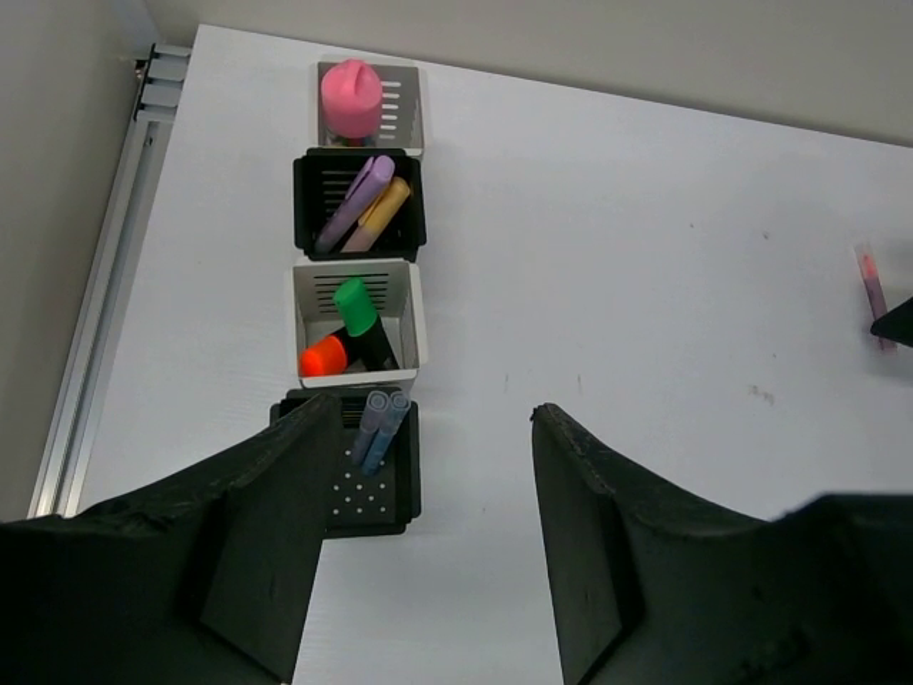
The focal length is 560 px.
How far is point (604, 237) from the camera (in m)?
0.527
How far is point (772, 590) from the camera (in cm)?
4.1
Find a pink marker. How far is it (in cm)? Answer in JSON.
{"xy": [350, 86], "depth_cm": 37.2}
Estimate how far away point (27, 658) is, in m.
0.048
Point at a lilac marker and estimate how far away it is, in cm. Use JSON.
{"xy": [375, 174], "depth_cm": 37.9}
